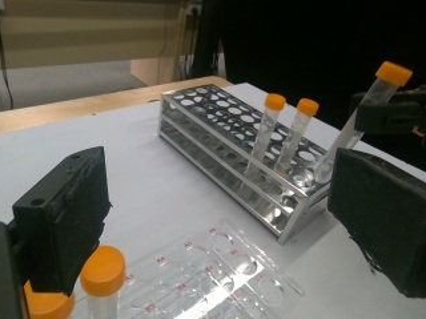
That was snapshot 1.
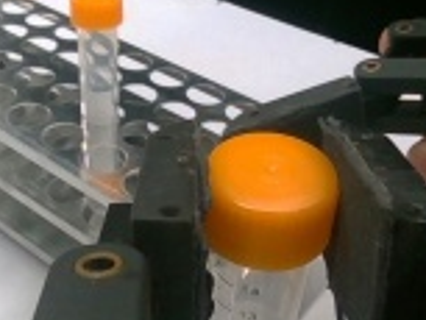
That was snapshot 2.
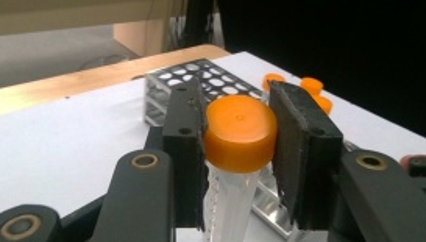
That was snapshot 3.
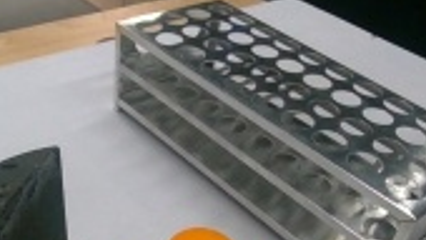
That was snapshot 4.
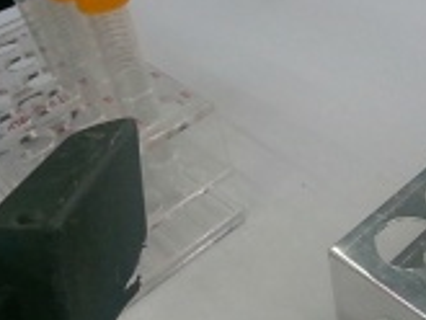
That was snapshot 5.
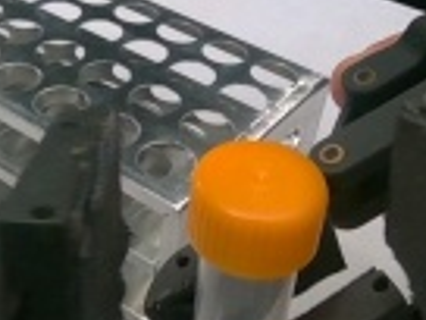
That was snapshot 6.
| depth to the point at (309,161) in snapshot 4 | 0.30 m |
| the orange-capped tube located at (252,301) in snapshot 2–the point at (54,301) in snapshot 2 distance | 0.04 m |
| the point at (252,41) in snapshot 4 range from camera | 0.39 m |
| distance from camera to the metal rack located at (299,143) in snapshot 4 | 0.29 m |
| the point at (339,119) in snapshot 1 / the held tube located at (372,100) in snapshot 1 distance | 1.04 m |
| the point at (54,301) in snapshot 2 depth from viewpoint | 0.06 m |
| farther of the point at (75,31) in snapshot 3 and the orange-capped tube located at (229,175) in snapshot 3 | the point at (75,31) in snapshot 3 |
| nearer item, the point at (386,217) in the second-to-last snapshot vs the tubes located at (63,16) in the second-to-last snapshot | the point at (386,217) in the second-to-last snapshot |
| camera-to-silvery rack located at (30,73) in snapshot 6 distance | 0.25 m |
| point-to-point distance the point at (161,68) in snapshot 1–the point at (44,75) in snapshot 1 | 0.94 m |
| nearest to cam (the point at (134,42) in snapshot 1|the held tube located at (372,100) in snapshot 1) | the held tube located at (372,100) in snapshot 1 |
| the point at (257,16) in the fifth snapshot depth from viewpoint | 0.43 m |
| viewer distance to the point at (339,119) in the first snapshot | 1.19 m |
